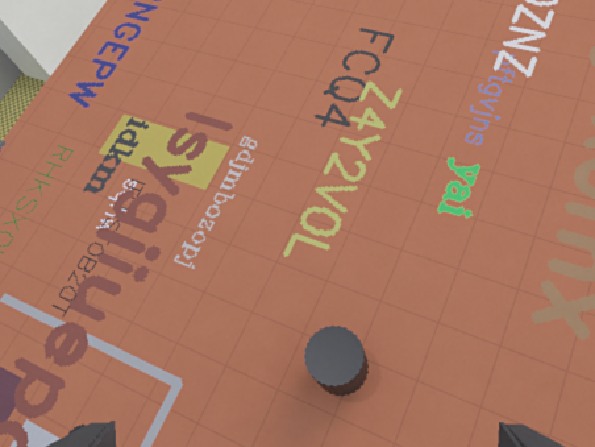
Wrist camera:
Input: Is point [571, 372] located more distant from the camera compared to point [92, 354]? Return a boolean.
Output: false
Input: Which of point [50, 230] and the cap located at [336, 360] is at the greater distance from the camera?
Output: point [50, 230]
Input: Please report the distance between the lens and point [187, 124]. Use cm. No need to be exact.
Output: 26
Input: Between the cap located at [336, 360] and point [571, 372], what's the distance? Use cm. No need to be exact.
Output: 8
Input: How far off is point [473, 3] from whoever took this picture? Use cm. No need to be exact.
Output: 26
Input: Could you estimate how far point [70, 323] is from the camera? Use cm. No need to be exact.
Output: 22
